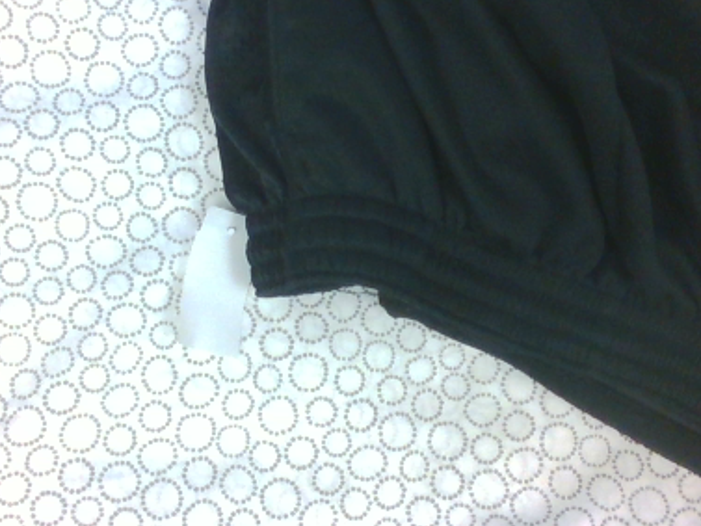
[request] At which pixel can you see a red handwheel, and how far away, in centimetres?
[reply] No red handwheel in this image.
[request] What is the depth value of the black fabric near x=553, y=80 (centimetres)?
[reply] 43.4 cm.
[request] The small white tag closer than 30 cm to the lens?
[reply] No.
